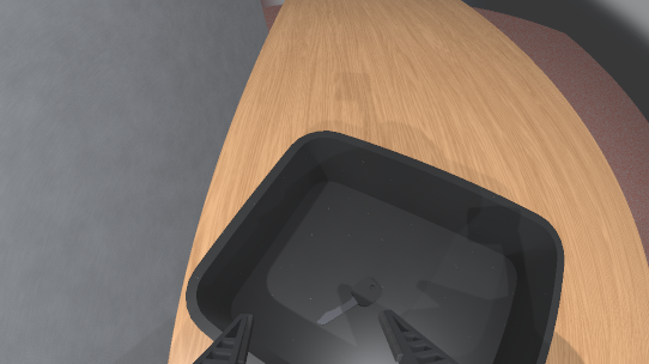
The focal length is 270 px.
From the wrist cam's point of view, where is pixel column 474, row 88 relative to the gripper's aim, horizontally and vertically? Right by 25.1 cm / up by 16.4 cm.
teleop check: sideways distance from claw to the bin at column 418, row 264? Right by 8.7 cm.
Looking at the gripper, is the key at column 358, row 298 off to its left or its right? Right.
What is the projected distance from the fingertips to the bin at column 418, row 264 along the approach direction? Roughly 7.5 cm.
Which way is pixel column 59, row 222 from the fingertips, left or right, and how far? Left by 33.7 cm.
Give the along-axis distance from the fingertip plane to the key at column 358, row 298. Roughly 6.2 cm.
